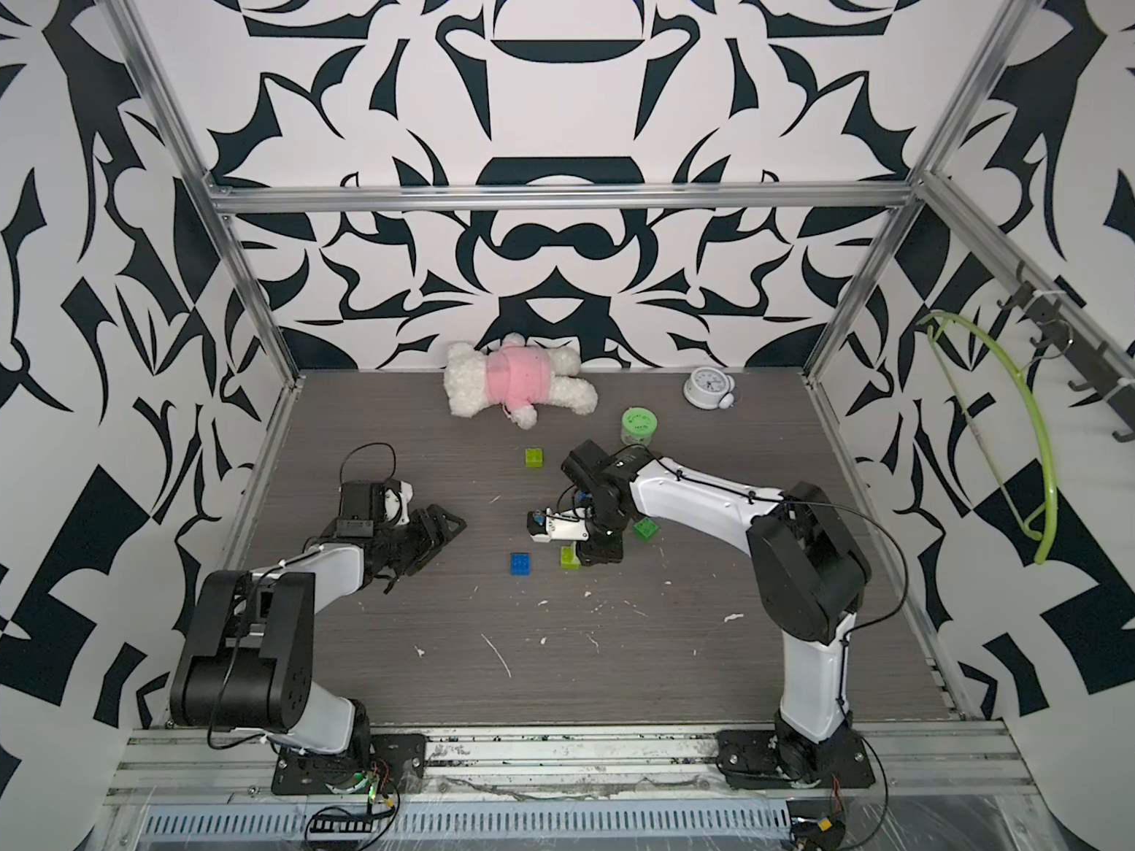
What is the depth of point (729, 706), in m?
0.81
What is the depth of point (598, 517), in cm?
79.7
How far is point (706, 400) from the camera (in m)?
1.15
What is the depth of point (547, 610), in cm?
89.5
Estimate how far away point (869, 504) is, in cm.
108.3
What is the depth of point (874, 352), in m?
1.07
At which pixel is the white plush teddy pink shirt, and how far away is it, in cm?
(519, 378), 109.6 cm
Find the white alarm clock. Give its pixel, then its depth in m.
(705, 387), 1.159 m
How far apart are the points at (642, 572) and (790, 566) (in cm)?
44.8
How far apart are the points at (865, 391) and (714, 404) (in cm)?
29.0
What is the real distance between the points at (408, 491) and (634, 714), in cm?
48.0
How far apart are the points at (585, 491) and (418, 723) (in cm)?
40.9
